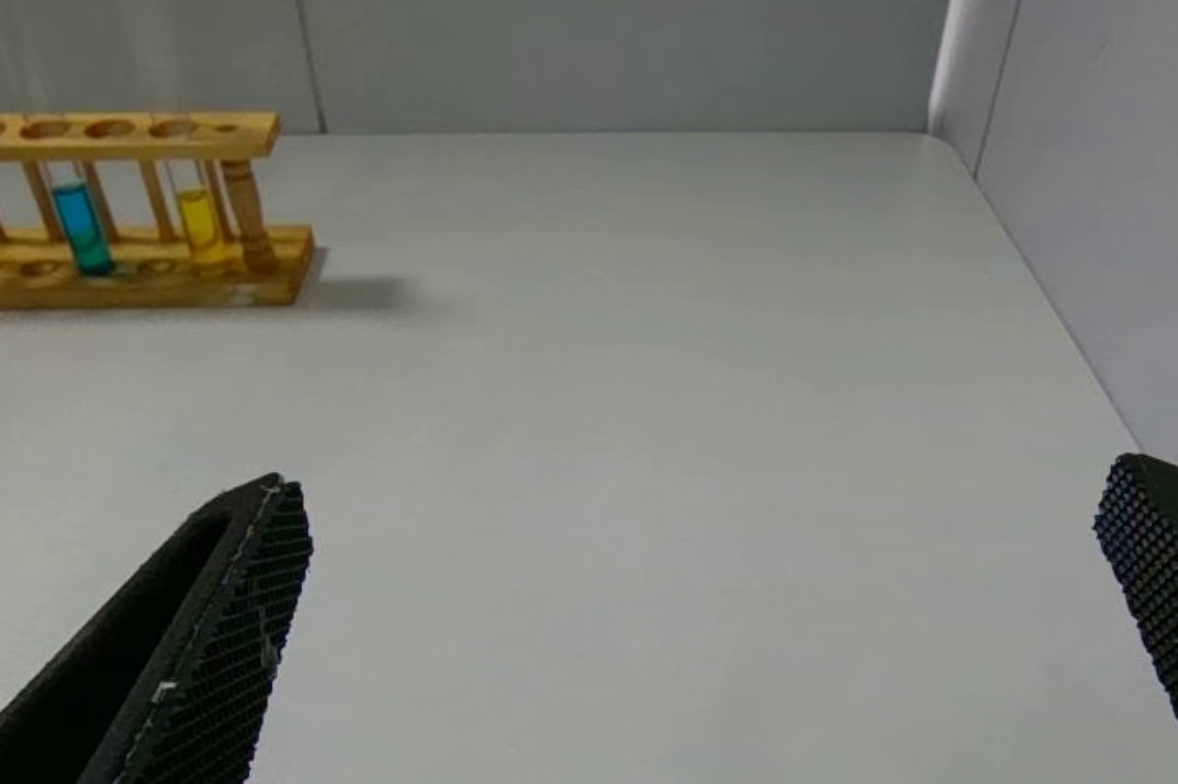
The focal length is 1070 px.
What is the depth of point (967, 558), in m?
0.41
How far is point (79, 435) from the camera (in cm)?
46.6
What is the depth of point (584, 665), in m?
0.37
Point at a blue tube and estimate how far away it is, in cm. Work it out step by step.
Pixel: (69, 196)
Edges: (65, 184), (99, 275)
Size in the image = sqrt((99 - 65)**2 + (275 - 184)**2) = 97 px
Real size ~ 4.5 cm
Depth = focal length * real size / size in the image = 1070 * 4.5 / 97 = 49.6 cm
